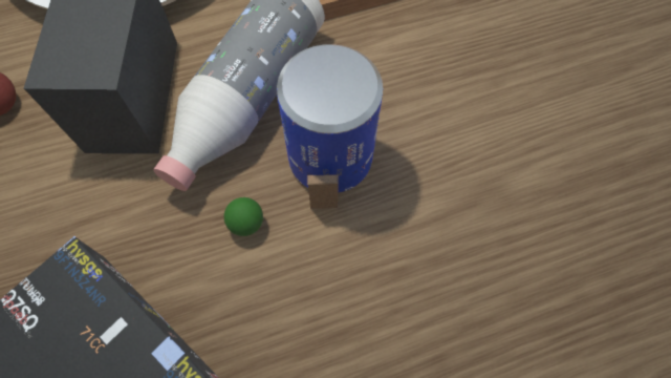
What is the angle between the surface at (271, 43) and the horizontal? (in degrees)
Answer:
33 degrees
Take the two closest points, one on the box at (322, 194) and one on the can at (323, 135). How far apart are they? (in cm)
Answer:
0.4 centimeters
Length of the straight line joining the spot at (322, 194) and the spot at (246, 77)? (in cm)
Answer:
11.4 centimeters
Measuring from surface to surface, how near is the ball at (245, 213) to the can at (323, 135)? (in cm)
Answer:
4.1 centimeters
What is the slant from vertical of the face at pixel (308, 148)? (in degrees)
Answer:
0 degrees
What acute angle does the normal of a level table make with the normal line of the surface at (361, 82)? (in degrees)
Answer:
0 degrees
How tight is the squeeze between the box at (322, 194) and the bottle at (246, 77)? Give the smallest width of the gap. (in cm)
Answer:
7.0 centimeters
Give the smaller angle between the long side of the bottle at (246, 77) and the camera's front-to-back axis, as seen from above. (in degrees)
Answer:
26 degrees
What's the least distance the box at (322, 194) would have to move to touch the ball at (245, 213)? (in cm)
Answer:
3.9 centimeters
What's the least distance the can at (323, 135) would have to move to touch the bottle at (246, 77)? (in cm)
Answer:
2.7 centimeters
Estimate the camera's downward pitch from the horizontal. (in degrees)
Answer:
66 degrees
